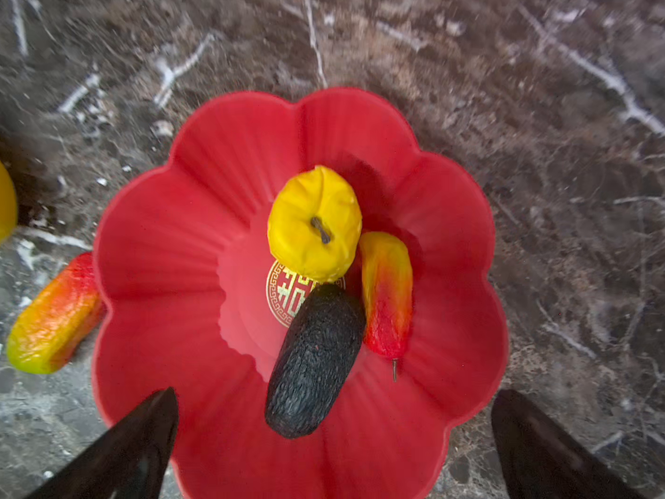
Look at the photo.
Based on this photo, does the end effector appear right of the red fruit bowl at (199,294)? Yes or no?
yes
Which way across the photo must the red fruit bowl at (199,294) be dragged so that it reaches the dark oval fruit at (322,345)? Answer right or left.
right
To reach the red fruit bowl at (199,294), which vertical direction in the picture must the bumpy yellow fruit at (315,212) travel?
down
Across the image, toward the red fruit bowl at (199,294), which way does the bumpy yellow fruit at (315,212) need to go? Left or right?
left
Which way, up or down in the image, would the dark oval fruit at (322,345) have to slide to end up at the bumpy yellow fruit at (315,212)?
up
